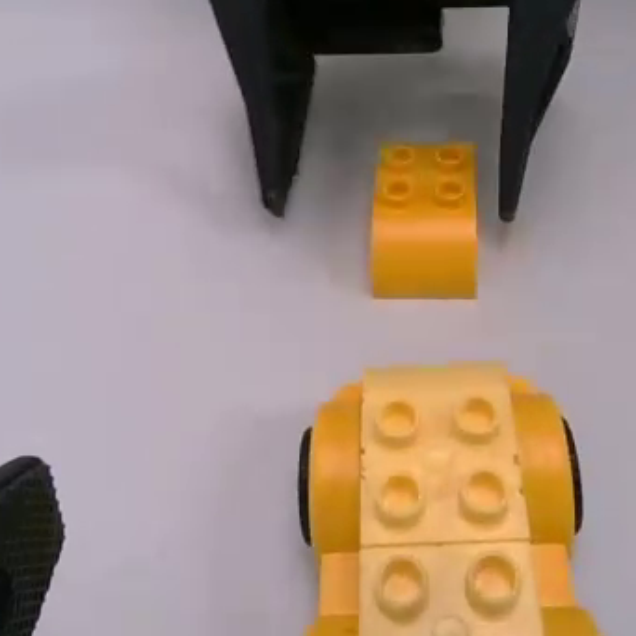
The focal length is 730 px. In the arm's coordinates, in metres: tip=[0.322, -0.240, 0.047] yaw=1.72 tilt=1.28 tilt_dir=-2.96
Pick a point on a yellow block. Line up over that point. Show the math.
Yellow block: pixel (423, 205)
Going straight down, the gripper lands at: (435, 614)
Error right in the image ≈ 0.000 m
Error up in the image ≈ 0.120 m
Image right, in the arm's axes = (cos(yaw), sin(yaw)) = (cos(1.72), sin(1.72)) = (-0.149, 0.989)
Image up, in the arm's axes = (-sin(yaw), cos(yaw)) = (-0.989, -0.149)
Move = error right · image right + error up · image up = 0.000 · (-0.149, 0.989) + 0.120 · (-0.989, -0.149) = (-0.119, -0.018) m
Goal = tip + move = (0.322, -0.240) + (-0.119, -0.018) = (0.203, -0.258) m
Distance to move = √((-0.119)² + (-0.018)²) = 0.120 m
Lined up already (within 0.02 m)? 0.120 ≥ 0.02, so no
